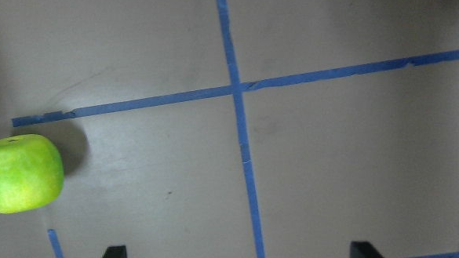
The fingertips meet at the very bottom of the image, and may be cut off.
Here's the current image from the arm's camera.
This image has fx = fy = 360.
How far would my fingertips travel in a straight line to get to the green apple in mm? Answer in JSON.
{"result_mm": 273}
